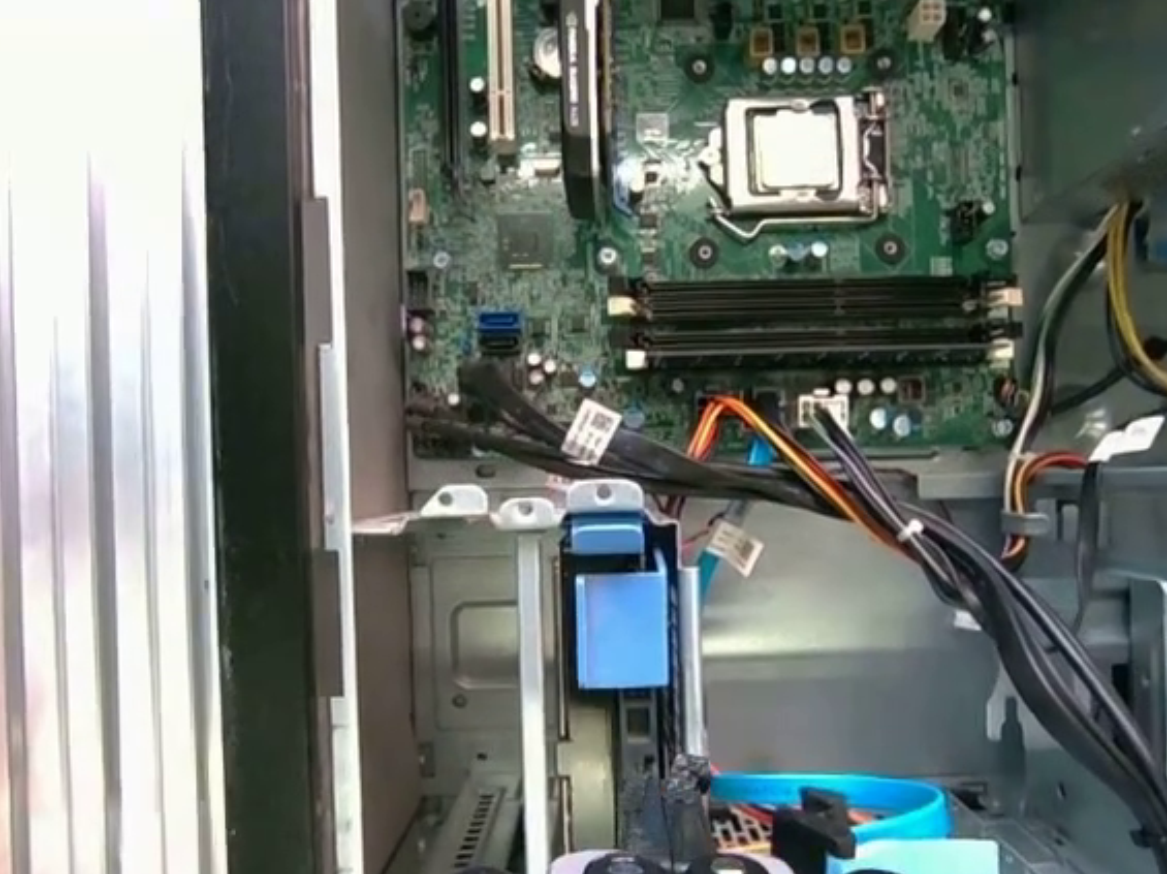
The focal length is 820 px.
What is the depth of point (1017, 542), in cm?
30.9
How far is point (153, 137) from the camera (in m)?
0.343
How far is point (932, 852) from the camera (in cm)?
14.9
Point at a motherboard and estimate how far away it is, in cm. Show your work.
Pixel: (682, 193)
Edges: (403, 219), (1011, 219)
Span in pixels = 1011 - 403 = 608 px
Real span ~ 24.5 cm
Distance = focal length * real span / span in pixels = 820 * 24.5 / 608 = 33.0 cm
